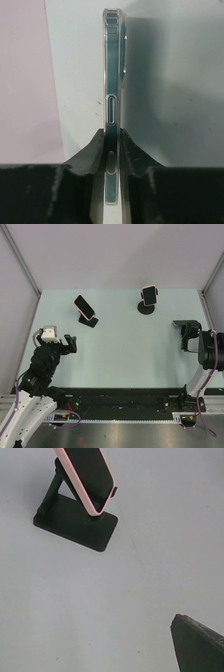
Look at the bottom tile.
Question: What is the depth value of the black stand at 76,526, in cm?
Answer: about 47.9 cm

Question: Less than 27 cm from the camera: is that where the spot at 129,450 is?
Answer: no

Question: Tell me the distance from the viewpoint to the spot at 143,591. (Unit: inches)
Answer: about 17.7 in

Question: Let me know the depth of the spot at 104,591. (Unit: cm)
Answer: about 43.7 cm

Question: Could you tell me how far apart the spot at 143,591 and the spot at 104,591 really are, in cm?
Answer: about 5.5 cm

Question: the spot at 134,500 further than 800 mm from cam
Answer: no

